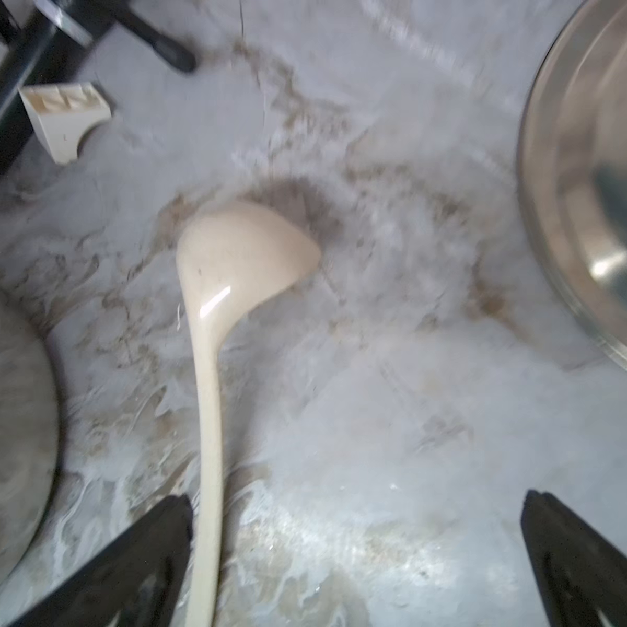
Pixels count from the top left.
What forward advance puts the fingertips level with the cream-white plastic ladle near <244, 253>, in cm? 12.1 cm
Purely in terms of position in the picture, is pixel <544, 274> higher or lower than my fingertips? higher
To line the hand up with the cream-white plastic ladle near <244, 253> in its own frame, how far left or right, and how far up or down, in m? 0.065 m left and 0.028 m up
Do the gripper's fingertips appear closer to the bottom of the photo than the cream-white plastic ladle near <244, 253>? yes
